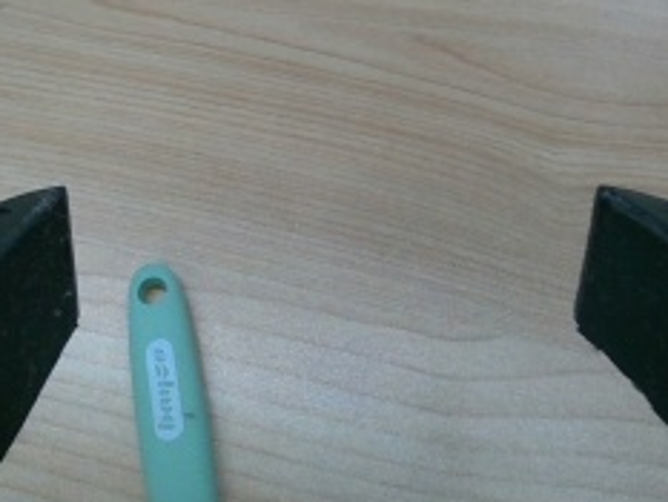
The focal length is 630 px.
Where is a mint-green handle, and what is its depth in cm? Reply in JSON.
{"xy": [167, 374], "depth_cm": 15.4}
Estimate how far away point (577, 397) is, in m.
0.153
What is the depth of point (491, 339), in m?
0.161
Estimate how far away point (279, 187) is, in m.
0.186
